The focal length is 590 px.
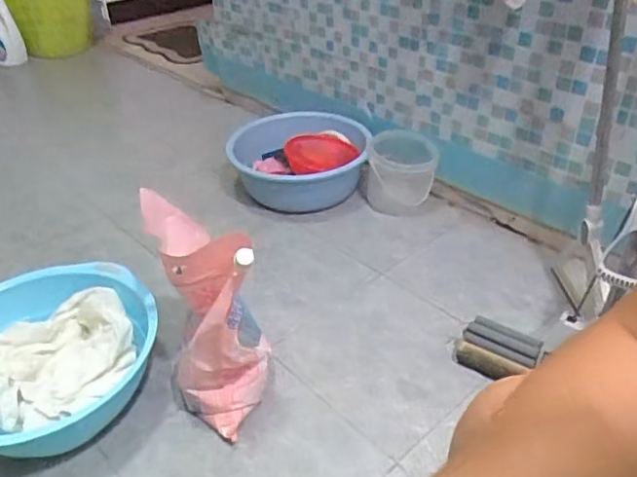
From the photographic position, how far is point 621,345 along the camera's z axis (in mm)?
289

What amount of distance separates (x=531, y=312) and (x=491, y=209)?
278mm

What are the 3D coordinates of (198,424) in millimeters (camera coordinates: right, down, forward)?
(-184, 286, 898)

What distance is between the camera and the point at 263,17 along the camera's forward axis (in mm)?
1634

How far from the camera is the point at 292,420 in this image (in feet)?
2.970

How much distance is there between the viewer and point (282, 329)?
3.486 feet

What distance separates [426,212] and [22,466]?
942mm

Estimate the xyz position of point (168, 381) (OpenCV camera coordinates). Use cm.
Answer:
(-24.9, 23.8, 97.7)

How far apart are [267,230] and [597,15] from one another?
0.776 meters

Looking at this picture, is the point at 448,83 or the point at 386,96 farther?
the point at 386,96

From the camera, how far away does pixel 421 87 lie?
1.317m

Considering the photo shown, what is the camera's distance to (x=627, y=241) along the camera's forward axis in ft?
2.619

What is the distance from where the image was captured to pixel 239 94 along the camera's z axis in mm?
2011

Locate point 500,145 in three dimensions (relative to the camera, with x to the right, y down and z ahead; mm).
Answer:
(385, -197, 1243)

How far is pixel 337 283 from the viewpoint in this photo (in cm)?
118.1

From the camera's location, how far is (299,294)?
45.06 inches

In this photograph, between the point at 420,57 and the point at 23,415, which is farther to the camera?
the point at 420,57

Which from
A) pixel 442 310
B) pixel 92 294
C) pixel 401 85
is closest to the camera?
pixel 92 294

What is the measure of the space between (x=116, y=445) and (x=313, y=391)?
1.010ft

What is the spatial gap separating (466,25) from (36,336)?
3.249ft

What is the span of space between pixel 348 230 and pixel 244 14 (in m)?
0.808

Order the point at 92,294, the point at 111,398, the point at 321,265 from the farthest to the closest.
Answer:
the point at 321,265, the point at 92,294, the point at 111,398

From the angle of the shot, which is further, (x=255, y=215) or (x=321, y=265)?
(x=255, y=215)
